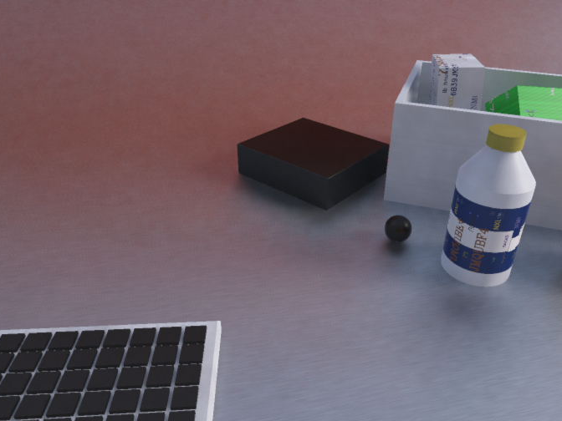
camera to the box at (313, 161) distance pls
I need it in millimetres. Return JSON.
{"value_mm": 578}
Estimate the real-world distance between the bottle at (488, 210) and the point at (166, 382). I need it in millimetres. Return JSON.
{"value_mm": 285}
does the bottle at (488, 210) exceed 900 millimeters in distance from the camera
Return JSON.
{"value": false}
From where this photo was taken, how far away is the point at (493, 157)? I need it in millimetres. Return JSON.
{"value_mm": 399}
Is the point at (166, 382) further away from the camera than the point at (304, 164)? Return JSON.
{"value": false}
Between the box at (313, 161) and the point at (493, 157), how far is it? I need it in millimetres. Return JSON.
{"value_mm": 227}
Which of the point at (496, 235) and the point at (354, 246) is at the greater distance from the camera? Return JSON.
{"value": "point at (354, 246)"}
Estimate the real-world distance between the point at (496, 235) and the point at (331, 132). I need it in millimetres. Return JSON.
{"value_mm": 298}
